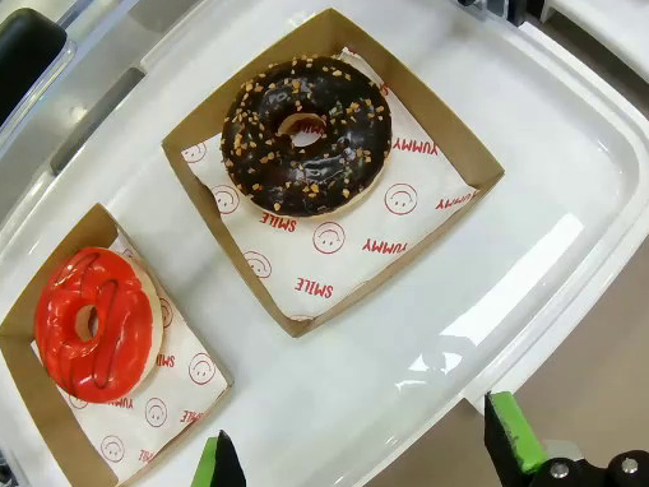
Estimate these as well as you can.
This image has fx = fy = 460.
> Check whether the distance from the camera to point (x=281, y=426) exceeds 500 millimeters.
No.
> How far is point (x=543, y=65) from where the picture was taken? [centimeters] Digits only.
22.7
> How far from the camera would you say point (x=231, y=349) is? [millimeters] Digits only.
247
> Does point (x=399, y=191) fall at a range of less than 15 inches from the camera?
Yes.
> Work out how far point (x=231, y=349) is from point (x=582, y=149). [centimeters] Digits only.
22.5
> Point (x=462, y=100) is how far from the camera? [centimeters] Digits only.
24.2
